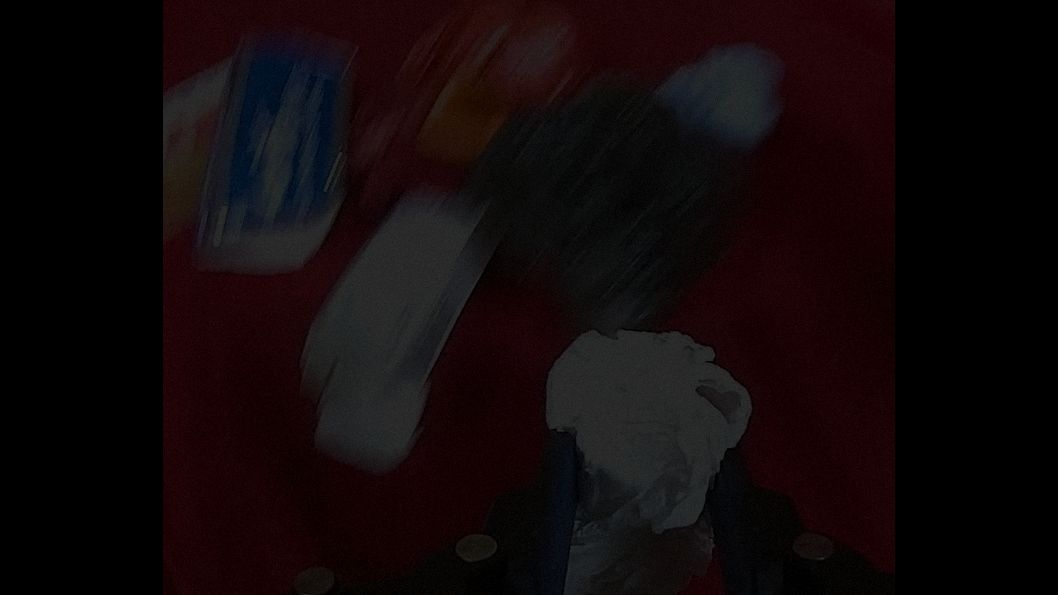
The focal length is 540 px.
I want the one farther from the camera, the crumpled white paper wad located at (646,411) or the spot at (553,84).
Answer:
the spot at (553,84)
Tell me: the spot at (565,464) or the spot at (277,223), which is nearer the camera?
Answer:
the spot at (565,464)
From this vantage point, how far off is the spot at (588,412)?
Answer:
10.6 cm
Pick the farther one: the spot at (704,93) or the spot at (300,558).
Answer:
the spot at (704,93)
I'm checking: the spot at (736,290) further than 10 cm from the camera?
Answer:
yes
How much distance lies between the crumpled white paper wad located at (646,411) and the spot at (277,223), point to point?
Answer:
17.0 cm
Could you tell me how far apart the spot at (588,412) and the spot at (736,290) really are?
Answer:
12.5 cm
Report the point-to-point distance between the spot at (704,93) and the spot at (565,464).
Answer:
20.2 cm
